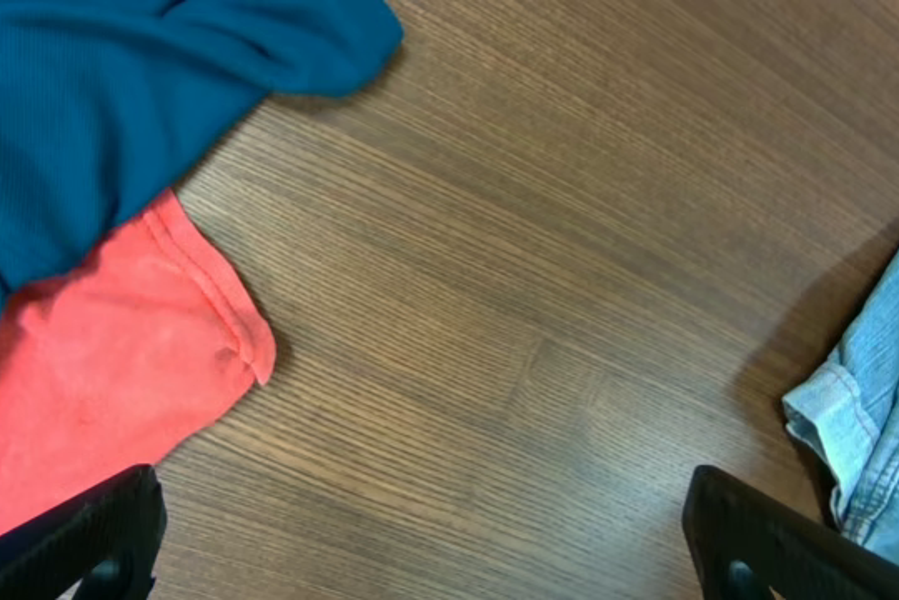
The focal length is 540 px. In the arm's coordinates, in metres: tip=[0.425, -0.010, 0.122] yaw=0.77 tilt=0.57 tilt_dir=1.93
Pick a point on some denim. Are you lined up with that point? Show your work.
Denim: pixel (873, 410)
Spot straight below the gripper: (345, 401)
Gap right in the image ≈ 0.269 m
Gap up in the image ≈ -0.009 m
Image right, in the arm's axes = (cos(yaw), sin(yaw)) = (cos(0.77), sin(0.77)) = (0.718, 0.696)
Image up, in the arm's axes = (-sin(yaw), cos(yaw)) = (-0.696, 0.718)
Move = gap right × image right + gap up × image up = 0.269 × (0.718, 0.696) + (-0.009) × (-0.696, 0.718) = (0.199, 0.181) m
New position = tip + move = (0.425, -0.010) + (0.199, 0.181) = (0.624, 0.171) m
Distance to move = √(0.199² + 0.181²) = 0.269 m
Lined up (within 0.02 m)? 0.269 ≥ 0.02, so no
